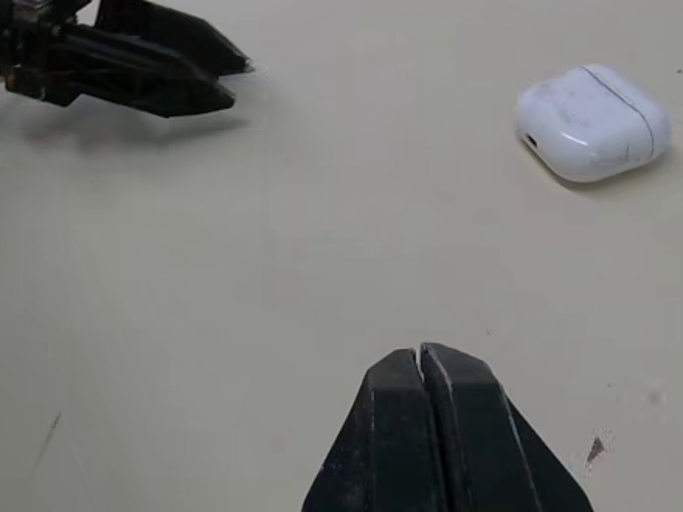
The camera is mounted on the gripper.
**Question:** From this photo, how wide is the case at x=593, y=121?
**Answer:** 4.9 cm

